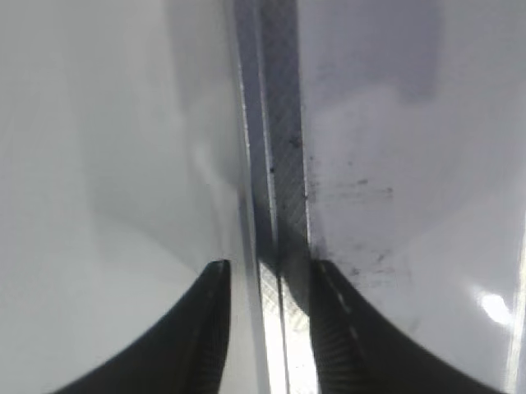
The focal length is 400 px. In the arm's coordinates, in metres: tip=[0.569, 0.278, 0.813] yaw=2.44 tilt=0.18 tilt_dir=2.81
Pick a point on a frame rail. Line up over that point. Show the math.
Frame rail: pixel (279, 123)
Where the gripper would land: (271, 298)
Error right in the picture ≈ 0.002 m
Error up in the picture ≈ 0.052 m
Picture right, in the arm's axes = (cos(yaw), sin(yaw)) = (cos(2.44), sin(2.44)) = (-0.764, 0.645)
Picture up, in the arm's axes = (-sin(yaw), cos(yaw)) = (-0.645, -0.764)
Move = error right * picture right + error up * picture up = 0.002 * (-0.764, 0.645) + 0.052 * (-0.645, -0.764) = (-0.035, -0.038) m
Goal = tip + move = (0.569, 0.278) + (-0.035, -0.038) = (0.534, 0.240) m
Distance to move = sqrt((-0.035)^2 + (-0.038)^2) = 0.052 m
Lined up before the move (within 0.02 m)? 0.052 >= 0.02, so no
